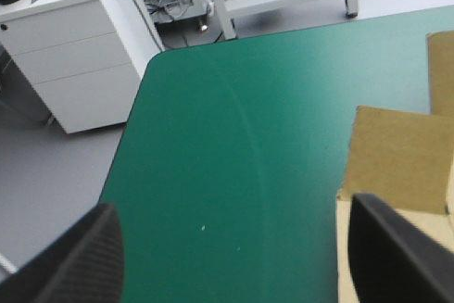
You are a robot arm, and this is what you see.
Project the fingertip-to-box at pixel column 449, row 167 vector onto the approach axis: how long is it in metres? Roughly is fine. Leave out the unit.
0.25
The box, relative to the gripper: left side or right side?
right
